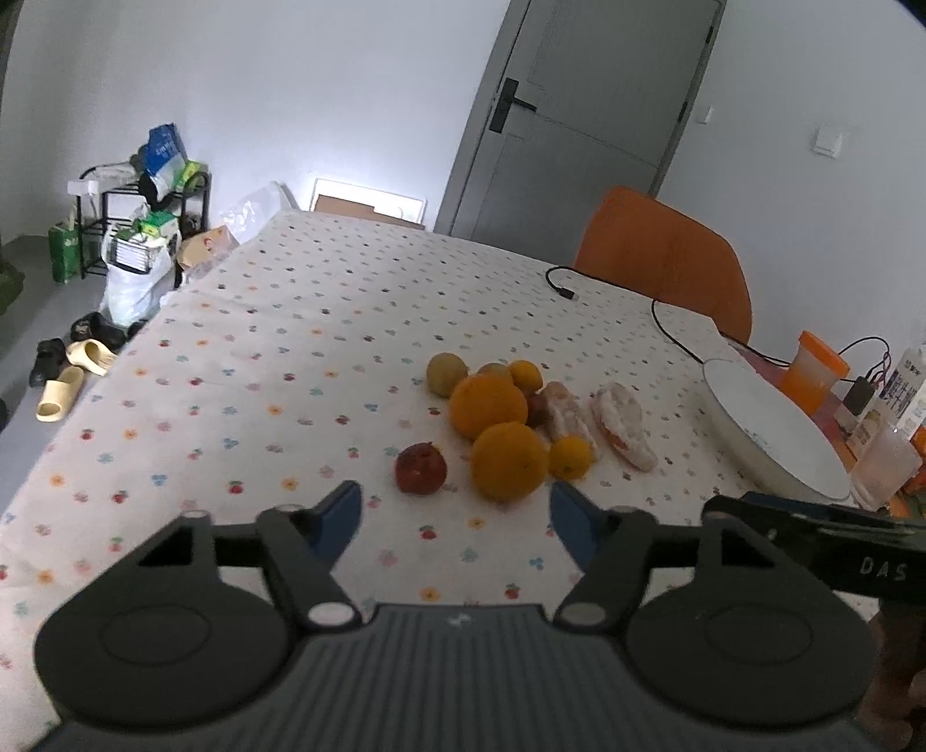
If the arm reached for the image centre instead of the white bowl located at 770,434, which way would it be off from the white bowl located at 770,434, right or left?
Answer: left
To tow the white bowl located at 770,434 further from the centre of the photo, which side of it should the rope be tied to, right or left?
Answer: right
